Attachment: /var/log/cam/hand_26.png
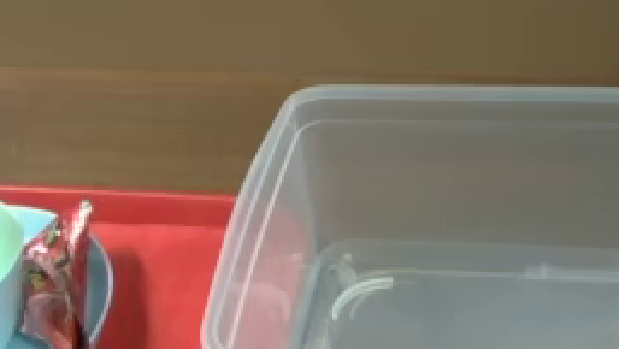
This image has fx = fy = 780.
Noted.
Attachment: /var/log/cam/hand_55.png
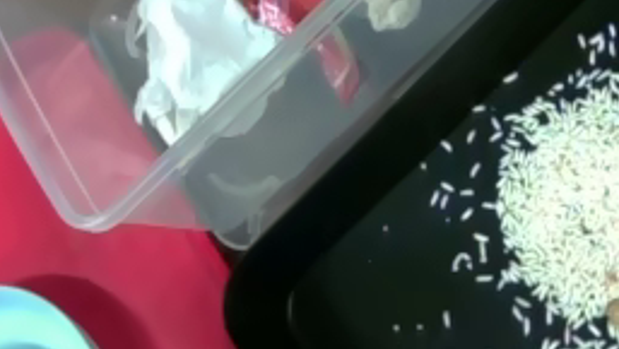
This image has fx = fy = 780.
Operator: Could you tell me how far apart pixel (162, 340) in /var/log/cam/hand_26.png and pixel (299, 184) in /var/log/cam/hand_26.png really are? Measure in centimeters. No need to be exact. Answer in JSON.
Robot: {"estimate_cm": 10}
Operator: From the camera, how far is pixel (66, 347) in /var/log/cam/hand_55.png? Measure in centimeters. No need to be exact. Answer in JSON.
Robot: {"estimate_cm": 40}
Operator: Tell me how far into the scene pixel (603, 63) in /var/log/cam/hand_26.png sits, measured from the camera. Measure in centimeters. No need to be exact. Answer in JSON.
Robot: {"estimate_cm": 57}
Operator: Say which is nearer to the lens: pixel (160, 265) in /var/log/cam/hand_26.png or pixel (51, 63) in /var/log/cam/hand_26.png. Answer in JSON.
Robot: {"estimate": "pixel (160, 265) in /var/log/cam/hand_26.png"}
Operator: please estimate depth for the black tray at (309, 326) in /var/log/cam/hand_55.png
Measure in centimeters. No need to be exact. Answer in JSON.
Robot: {"estimate_cm": 36}
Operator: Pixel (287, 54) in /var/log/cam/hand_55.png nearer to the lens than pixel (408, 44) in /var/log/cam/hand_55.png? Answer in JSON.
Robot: {"estimate": true}
